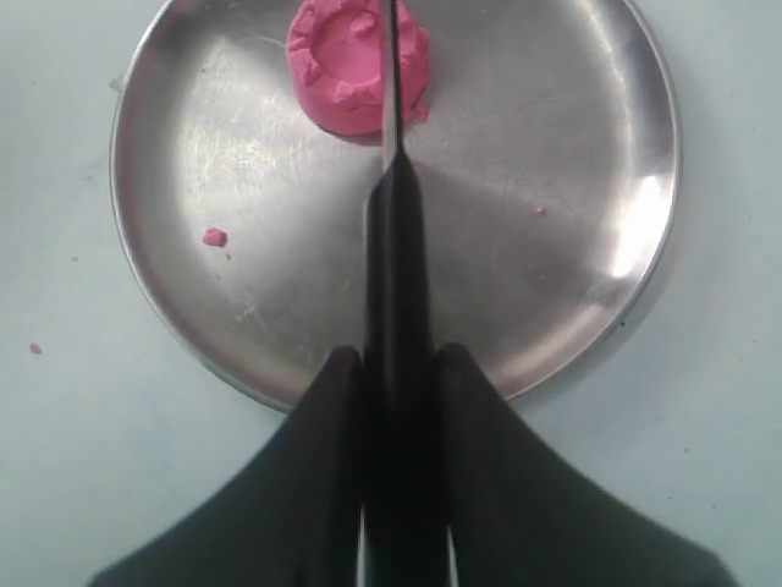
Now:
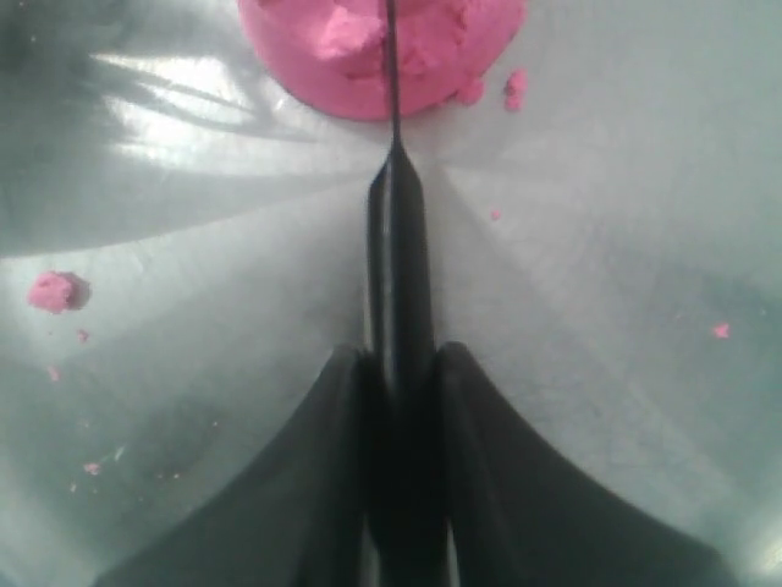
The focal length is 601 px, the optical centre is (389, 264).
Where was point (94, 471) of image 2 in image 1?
[240, 319]
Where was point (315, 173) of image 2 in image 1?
[334, 163]
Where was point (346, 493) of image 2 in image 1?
on the gripper
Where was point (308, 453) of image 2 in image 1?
on the gripper
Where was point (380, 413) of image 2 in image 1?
on the gripper
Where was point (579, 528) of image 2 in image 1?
on the gripper
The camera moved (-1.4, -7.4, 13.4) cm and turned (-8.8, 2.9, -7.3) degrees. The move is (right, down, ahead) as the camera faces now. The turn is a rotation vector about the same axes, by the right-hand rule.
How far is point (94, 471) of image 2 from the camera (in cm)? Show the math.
In image 1: (240, 319)
Lens distortion: small
With the camera's turn undone = (240, 319) rotated by (8.8, -2.9, 7.3) degrees = (207, 205)
Parallax in y = 205 - 471 = -266 px
Pixels from centre = 205 - 264 = -59 px
Depth = (focal length * move down - pixels from centre * move ahead) / parallax = (601 * (-7.4) - (-59) * 13.4) / (-266) = (-4447.4 - (-790.6)) / (-266) = -3656.8 / (-266) = 13.7 cm
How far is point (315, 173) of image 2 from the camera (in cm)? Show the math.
In image 1: (334, 163)
Lens distortion: small
With the camera's turn undone = (334, 163) rotated by (8.8, -2.9, 7.3) degrees = (320, 56)
Parallax in y = 56 - 173 = -117 px
Pixels from centre = 56 - 264 = -208 px
Depth = (focal length * move down - pixels from centre * move ahead) / parallax = (601 * (-7.4) - (-208) * 13.4) / (-117) = (-4447.4 - (-2787.2)) / (-117) = -1660.2 / (-117) = 14.2 cm
